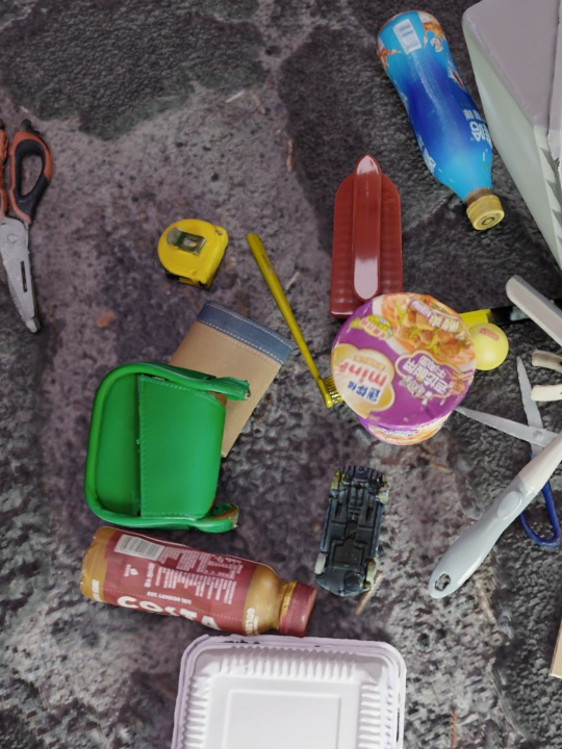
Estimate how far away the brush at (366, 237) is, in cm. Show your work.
Edges: (365, 154), (365, 301)
Physical size parallel to the image plane: about 12.8 cm
Size in pixels = 301 - 154 = 147 px
Focal length: about 950 px
Distance = focal length * physical size / size in pixels = 950 * 12.8 / 147 = 82.7 cm
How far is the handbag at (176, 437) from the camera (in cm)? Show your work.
Edges: (164, 363), (164, 529)
Physical size parallel to the image plane: about 13.0 cm
Size in pixels = 529 - 363 = 166 px
Distance = focal length * physical size / size in pixels = 950 * 13.0 / 166 = 74.4 cm
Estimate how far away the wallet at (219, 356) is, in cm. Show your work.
Edges: (288, 342), (221, 453)
Physical size parallel to the image plane: about 10.9 cm
Size in pixels = sqrt((288 - 221)^2 + (453 - 342)^2) = 130 px
Distance = focal length * physical size / size in pixels = 950 * 10.9 / 130 = 79.7 cm
